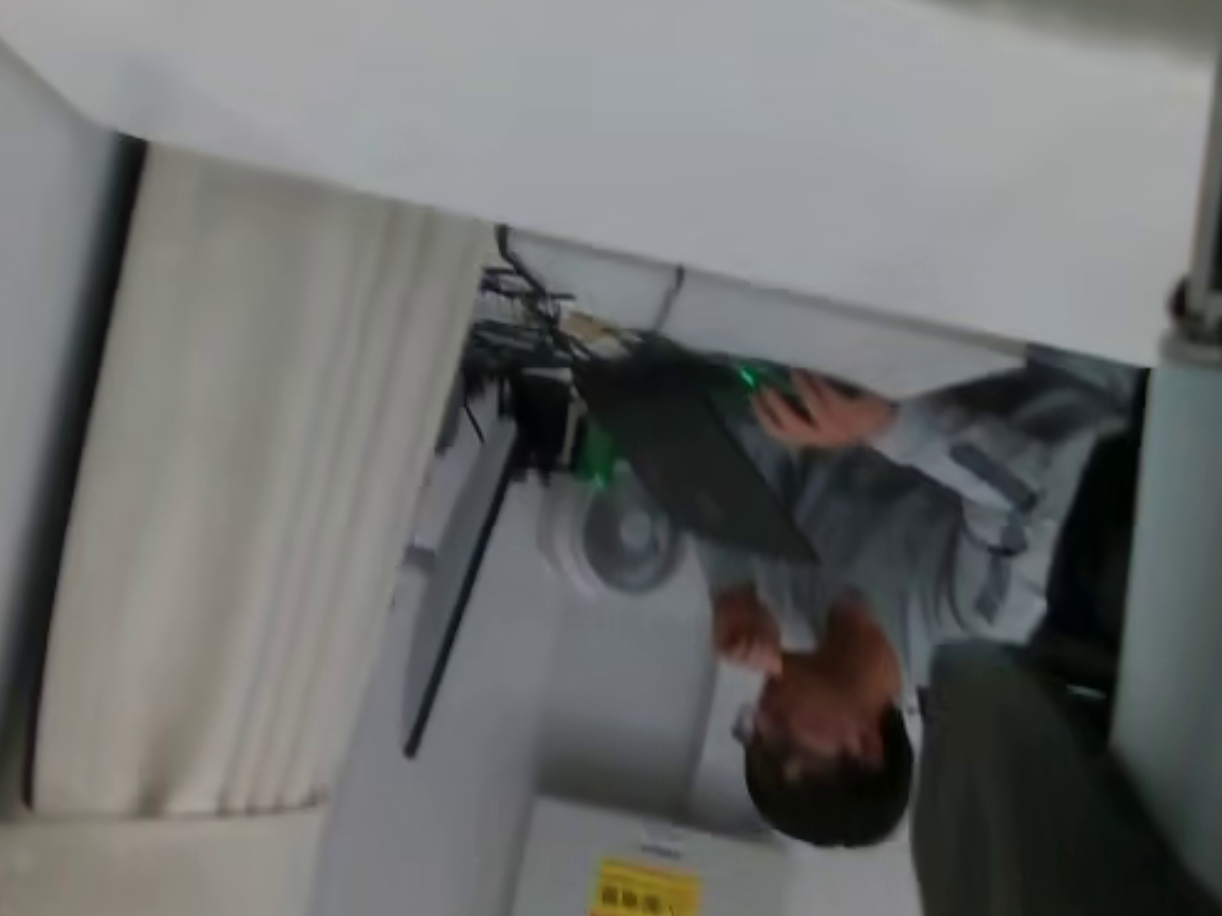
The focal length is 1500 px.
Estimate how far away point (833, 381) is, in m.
1.621
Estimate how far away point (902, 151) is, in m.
0.484
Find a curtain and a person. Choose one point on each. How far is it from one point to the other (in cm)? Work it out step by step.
Curtain: at (245, 527), depth ≈ 79.7 cm
Person: at (835, 702), depth ≈ 216.9 cm
Difference in the image plane ≈ 74.6 cm
Depth difference = 216.9 - 79.7 = 137.2 cm
Distance = √(difference in the image plane² + depth difference²) = √(74.6² + 137.2²) = 156.2 cm
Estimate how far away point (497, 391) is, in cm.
220.2
